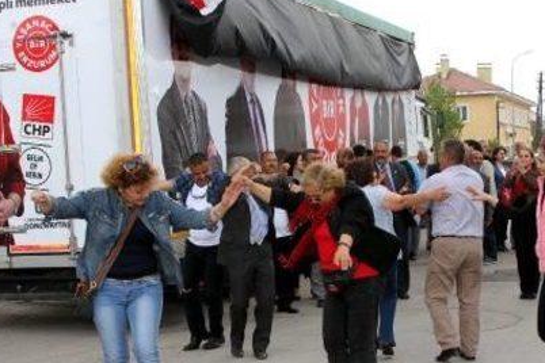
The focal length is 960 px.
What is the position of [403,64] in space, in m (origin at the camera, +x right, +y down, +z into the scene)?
(2.33, -2.09, 17.16)

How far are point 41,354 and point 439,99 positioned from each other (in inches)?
2208

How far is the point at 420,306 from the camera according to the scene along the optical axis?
10.2m

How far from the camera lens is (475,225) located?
24.2 ft

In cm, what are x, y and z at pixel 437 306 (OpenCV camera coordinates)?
(127, 97, 736)

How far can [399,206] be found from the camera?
6.68m

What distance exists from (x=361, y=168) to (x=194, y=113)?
2807 millimetres

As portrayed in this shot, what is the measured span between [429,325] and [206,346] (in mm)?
2151

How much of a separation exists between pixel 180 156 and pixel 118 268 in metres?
3.42

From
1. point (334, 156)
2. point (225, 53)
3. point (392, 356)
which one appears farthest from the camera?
point (334, 156)

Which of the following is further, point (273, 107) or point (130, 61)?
point (273, 107)

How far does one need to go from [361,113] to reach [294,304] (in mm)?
4608

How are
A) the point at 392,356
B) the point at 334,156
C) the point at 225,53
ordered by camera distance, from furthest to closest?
the point at 334,156
the point at 225,53
the point at 392,356

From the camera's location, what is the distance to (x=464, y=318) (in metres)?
7.46

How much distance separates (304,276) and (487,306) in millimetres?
3485

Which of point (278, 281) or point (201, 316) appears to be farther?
point (278, 281)

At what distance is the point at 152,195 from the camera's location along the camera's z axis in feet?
18.8

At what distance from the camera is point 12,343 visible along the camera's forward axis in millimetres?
9029

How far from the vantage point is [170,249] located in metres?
5.69

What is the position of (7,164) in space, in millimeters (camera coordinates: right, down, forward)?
(-2408, -152, 8863)

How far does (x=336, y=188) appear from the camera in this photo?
5974mm

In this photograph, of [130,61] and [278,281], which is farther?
[278,281]

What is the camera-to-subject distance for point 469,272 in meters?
7.42
